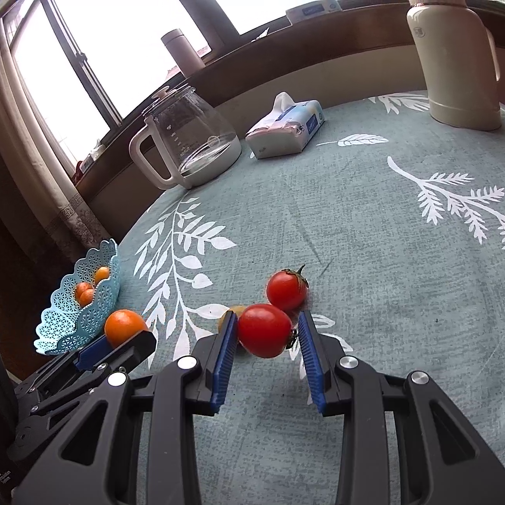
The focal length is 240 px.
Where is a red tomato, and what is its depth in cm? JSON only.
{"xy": [264, 328], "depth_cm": 11.1}
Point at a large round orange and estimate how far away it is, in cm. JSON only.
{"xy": [124, 323], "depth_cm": 14.7}
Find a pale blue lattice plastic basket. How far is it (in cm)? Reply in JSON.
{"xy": [68, 326], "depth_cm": 28.6}
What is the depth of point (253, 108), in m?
0.524
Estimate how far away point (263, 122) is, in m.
0.358
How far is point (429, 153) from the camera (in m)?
0.200
